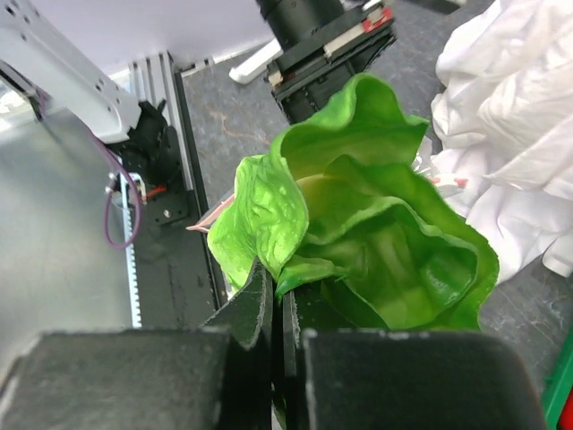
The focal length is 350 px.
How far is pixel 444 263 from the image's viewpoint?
0.14m

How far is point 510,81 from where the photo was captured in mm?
323

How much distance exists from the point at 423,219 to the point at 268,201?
6.8cm

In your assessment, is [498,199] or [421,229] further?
[498,199]

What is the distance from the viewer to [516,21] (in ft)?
1.19

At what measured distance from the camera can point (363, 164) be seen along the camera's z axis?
140 millimetres

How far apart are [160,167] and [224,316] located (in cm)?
50.8

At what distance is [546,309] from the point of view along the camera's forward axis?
43.6 centimetres

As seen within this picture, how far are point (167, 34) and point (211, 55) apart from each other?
0.10 meters

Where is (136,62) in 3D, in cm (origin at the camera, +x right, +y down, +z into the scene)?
(-32.2, -33.3, 75.4)

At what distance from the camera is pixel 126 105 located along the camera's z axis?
1.516 feet

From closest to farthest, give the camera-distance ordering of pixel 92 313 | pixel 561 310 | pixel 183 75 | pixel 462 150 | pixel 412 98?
pixel 561 310 < pixel 462 150 < pixel 92 313 < pixel 412 98 < pixel 183 75

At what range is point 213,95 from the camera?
68.1 cm

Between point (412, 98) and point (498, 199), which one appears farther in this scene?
point (412, 98)

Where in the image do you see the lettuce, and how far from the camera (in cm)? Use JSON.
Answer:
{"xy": [376, 233], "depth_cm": 13.9}

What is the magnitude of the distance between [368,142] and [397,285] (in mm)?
58

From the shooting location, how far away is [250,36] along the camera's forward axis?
0.78 metres

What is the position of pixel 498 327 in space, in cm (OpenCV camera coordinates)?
(26.9, 14.1, 43.7)
